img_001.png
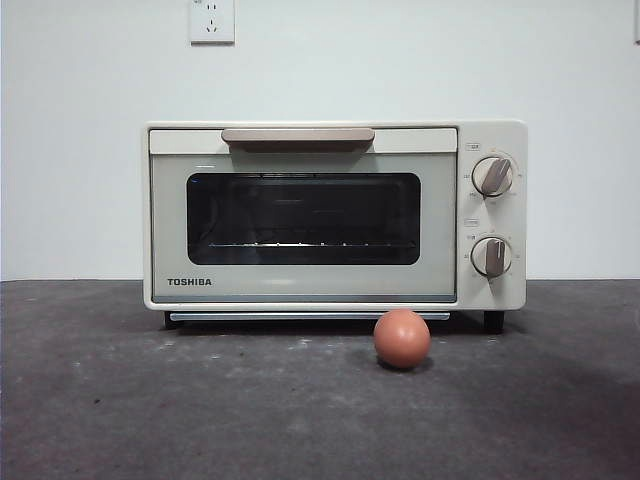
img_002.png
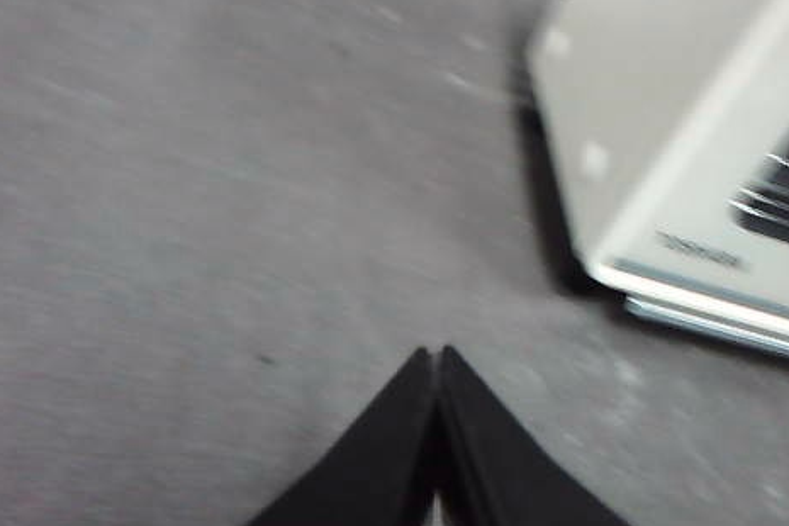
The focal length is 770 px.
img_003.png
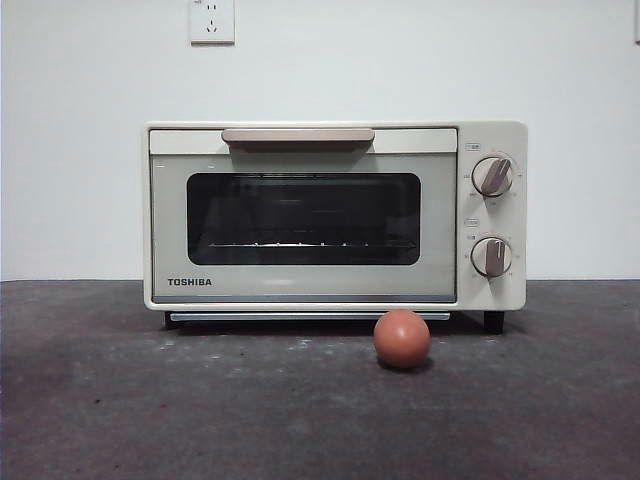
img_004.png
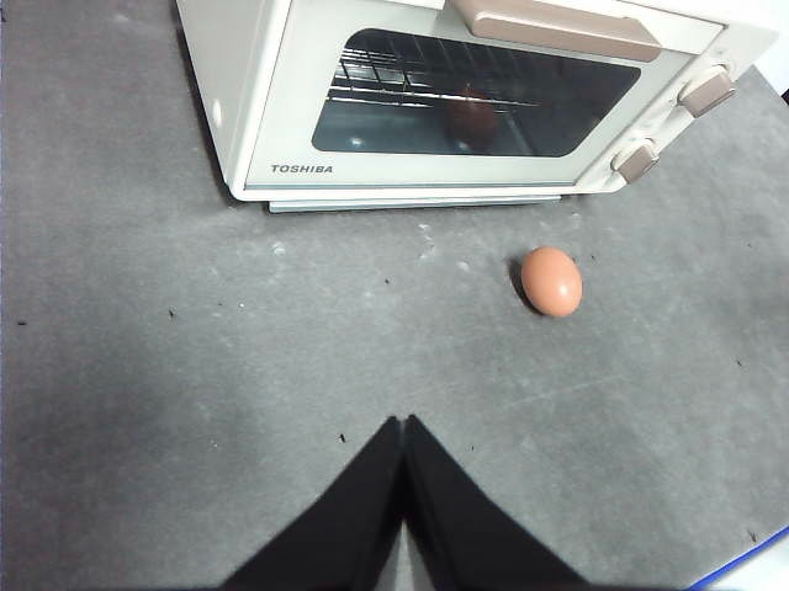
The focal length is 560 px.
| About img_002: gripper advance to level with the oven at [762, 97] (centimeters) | 16.6 |
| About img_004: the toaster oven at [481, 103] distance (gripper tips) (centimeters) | 29.5 |
